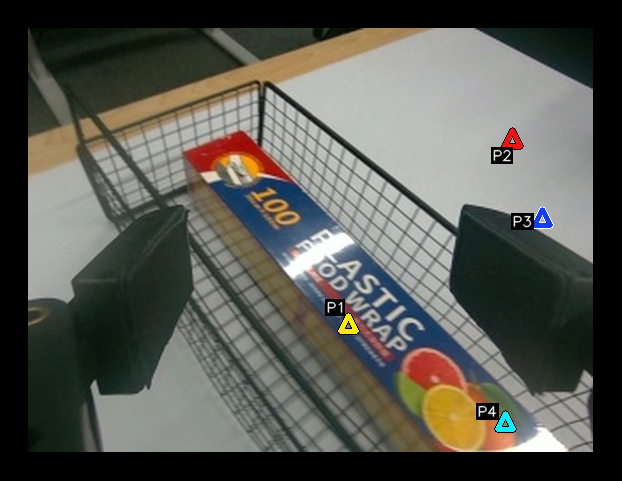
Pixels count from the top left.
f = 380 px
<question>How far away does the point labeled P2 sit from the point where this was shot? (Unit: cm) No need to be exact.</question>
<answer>43</answer>
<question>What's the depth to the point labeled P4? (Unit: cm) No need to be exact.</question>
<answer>19</answer>
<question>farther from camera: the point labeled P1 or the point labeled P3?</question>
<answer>point labeled P3</answer>
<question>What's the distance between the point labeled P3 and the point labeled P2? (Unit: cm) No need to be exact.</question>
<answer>12</answer>
